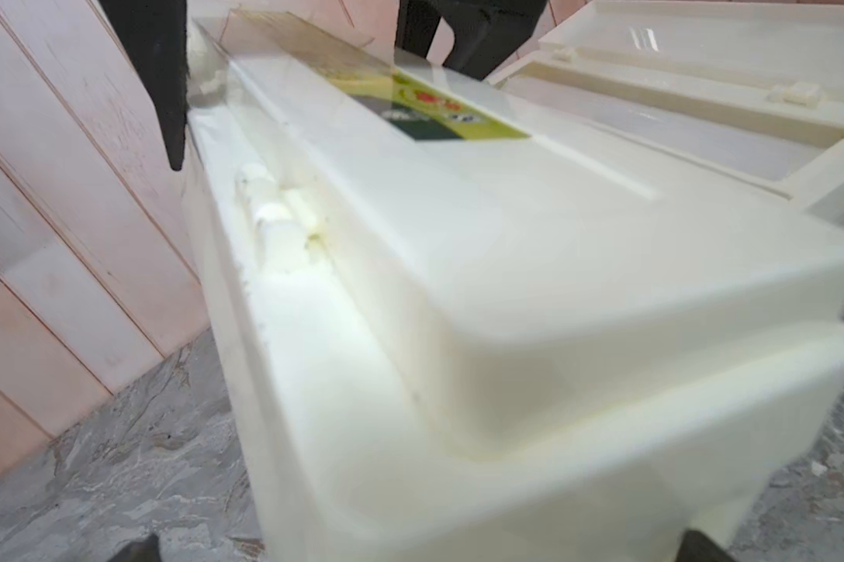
Is the open dispenser at (811, 110) on the left or right of the gripper as seen in the photo?
right
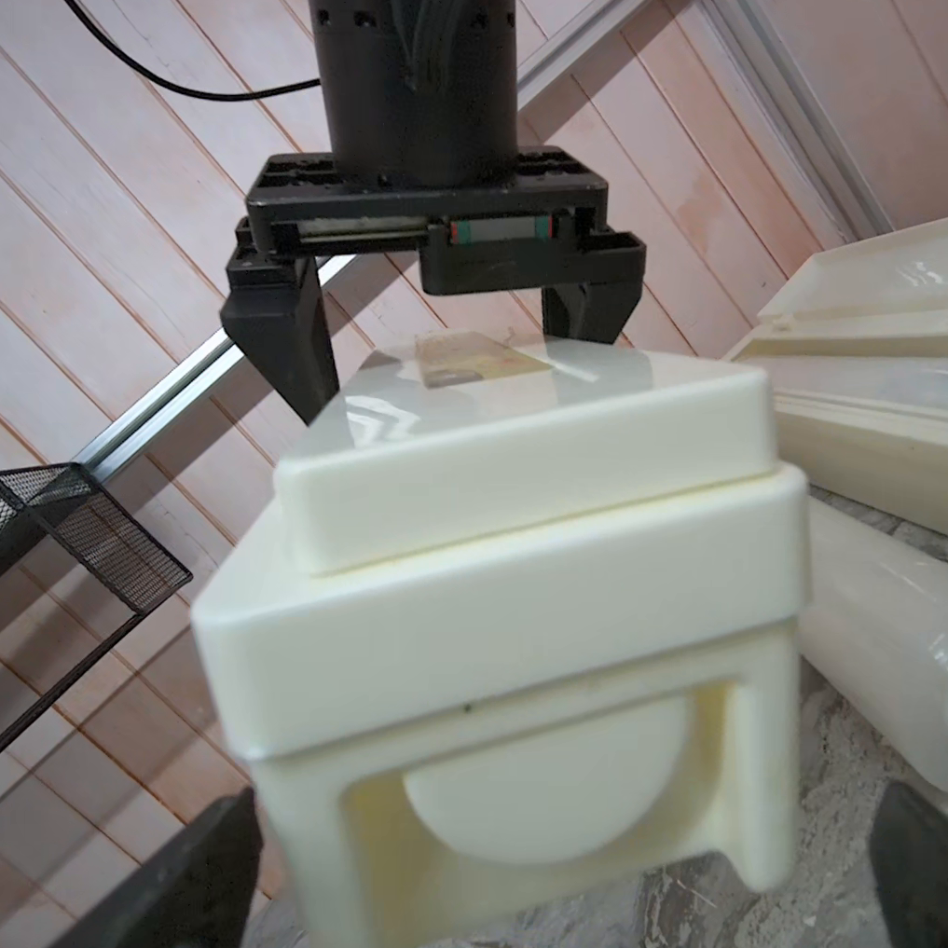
Is the plastic wrap roll on the left or right of the gripper as seen in the photo?
right
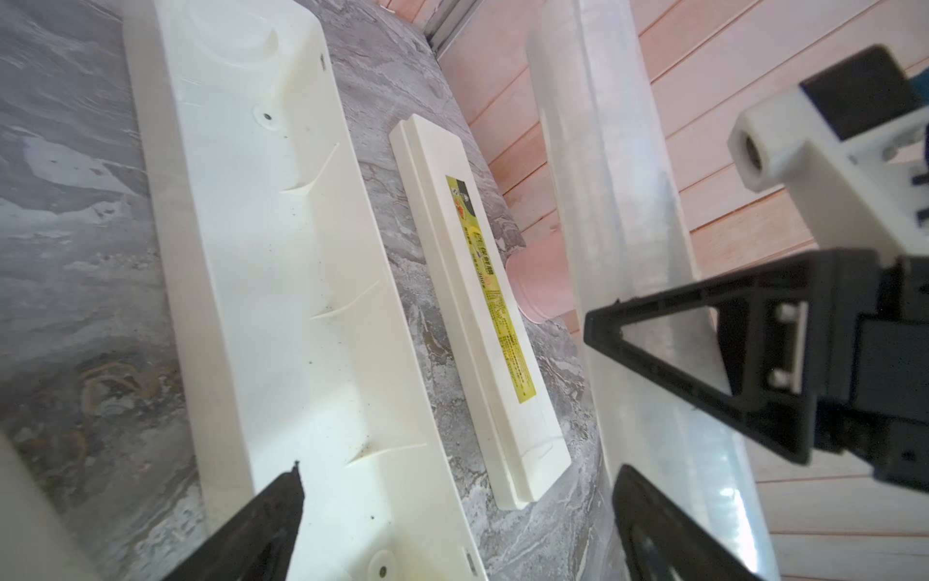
Is the open dispenser trough on the left or right of the gripper as seen in the photo?
left
